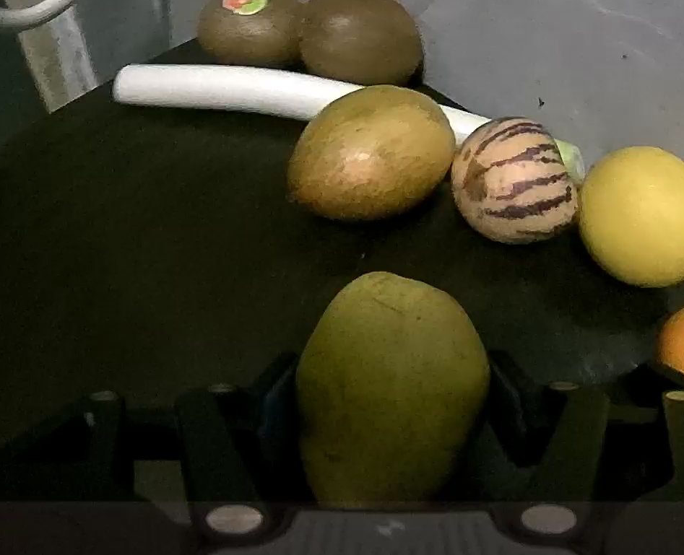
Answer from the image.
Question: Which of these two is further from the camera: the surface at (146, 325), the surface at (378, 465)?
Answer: The surface at (146, 325).

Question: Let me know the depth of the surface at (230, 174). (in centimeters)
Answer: ~24.1 cm.

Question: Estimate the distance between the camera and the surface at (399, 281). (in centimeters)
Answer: ~14.0 cm.

